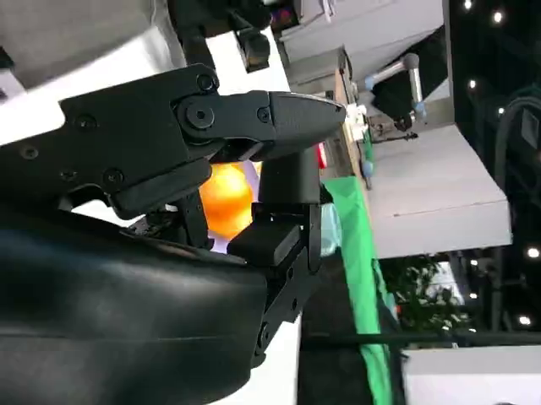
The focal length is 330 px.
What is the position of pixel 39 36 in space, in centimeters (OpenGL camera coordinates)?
(-69.1, 50.7, -98.0)

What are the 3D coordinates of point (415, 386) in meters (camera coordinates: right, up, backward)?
(0.890, -1.118, -2.014)

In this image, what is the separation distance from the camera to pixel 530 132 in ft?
10.971

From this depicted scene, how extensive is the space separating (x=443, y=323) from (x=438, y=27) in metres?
3.241

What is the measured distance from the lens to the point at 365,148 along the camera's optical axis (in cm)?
243.7

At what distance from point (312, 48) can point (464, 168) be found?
168.9 cm

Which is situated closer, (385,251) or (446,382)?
(446,382)

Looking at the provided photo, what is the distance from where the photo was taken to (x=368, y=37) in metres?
2.902

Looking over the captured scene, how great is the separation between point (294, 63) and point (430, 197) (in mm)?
1610

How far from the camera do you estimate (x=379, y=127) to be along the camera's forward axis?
10.374 ft

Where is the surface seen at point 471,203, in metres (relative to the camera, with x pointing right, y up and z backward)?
(1.514, 0.014, -2.481)

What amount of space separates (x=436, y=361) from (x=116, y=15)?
2.657 meters

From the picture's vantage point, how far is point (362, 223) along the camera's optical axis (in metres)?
1.147

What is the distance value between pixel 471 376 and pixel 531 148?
2.647 metres

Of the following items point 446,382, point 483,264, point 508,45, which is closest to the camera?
point 446,382

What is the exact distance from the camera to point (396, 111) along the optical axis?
2.932 metres

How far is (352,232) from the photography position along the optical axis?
1.090m

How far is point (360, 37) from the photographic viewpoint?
9.535 feet

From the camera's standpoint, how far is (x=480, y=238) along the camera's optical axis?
2.638 metres

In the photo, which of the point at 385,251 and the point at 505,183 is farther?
the point at 505,183

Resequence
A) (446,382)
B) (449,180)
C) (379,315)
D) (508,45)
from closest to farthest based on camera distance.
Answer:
(379,315)
(446,382)
(449,180)
(508,45)

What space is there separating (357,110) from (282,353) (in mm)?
1909

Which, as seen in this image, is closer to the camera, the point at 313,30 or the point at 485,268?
the point at 313,30
